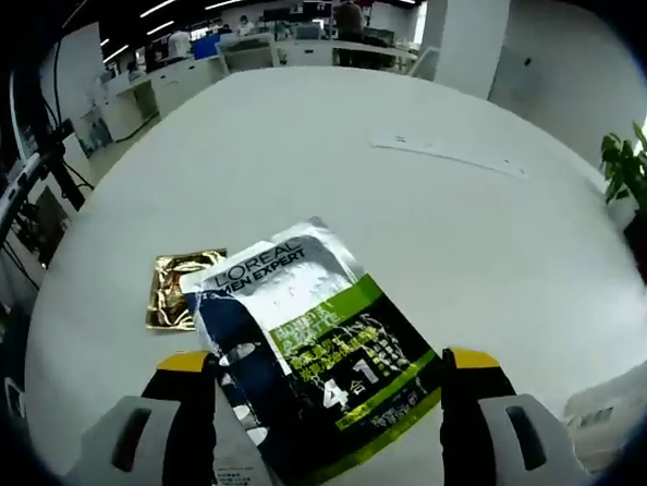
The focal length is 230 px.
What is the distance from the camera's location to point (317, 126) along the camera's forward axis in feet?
0.956

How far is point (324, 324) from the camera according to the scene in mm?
132

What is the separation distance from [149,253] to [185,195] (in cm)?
7.4

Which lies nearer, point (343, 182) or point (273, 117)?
point (343, 182)

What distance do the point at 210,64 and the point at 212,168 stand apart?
2087mm

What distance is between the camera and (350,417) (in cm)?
9.8

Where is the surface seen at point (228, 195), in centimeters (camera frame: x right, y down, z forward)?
(-9.1, -4.5, 20.4)

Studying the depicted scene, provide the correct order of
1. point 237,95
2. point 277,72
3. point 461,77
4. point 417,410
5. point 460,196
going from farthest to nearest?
point 461,77 → point 277,72 → point 237,95 → point 460,196 → point 417,410

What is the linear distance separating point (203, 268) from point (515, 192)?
0.371 m

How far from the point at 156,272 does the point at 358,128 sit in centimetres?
29.9

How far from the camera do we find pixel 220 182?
8.54 inches

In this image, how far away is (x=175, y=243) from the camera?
17.0 centimetres

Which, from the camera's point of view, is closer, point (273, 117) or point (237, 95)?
point (273, 117)

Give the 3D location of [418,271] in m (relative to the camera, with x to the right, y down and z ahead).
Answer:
(0.069, 0.021, 0.157)

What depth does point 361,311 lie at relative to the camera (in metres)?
0.137

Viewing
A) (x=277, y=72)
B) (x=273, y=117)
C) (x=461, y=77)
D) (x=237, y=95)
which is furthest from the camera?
(x=461, y=77)

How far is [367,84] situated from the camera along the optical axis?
0.470 metres

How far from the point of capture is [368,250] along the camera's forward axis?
0.552 ft

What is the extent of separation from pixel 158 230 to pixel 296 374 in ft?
0.587

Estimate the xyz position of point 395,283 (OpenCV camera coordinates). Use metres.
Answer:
(0.050, 0.028, 0.151)

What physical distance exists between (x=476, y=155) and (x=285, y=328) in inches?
13.63

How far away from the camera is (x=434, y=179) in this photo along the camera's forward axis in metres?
0.226

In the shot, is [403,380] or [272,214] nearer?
[403,380]
